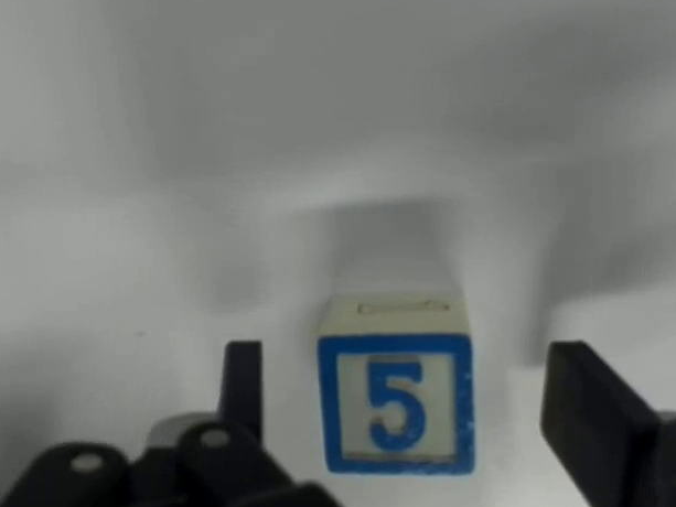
How far off is the surface at x=314, y=219 from whoever took this picture?
A: 0.288 meters B: 0.185 meters
=> B
how far away is the surface at x=457, y=117 from the camera in this shot
A: 0.177 meters B: 0.103 meters
=> A
what depth is the surface at x=104, y=86 at
A: 0.183 meters B: 0.124 meters C: 0.084 meters D: 0.271 meters
=> A
Compute the depth of the surface at x=461, y=347 in camera coordinates.
A: 0.155 meters B: 0.093 meters C: 0.259 meters
=> A
Say the depth of the surface at x=389, y=21.
A: 0.059 meters B: 0.121 meters C: 0.085 meters D: 0.174 meters
=> D
the camera and the surface at x=411, y=12 more than 0.09 meters apart?
A: Yes B: No
=> A
I want to know how far the surface at x=355, y=266 is from the camera.
A: 0.186 meters B: 0.042 meters C: 0.088 meters D: 0.394 meters
=> A
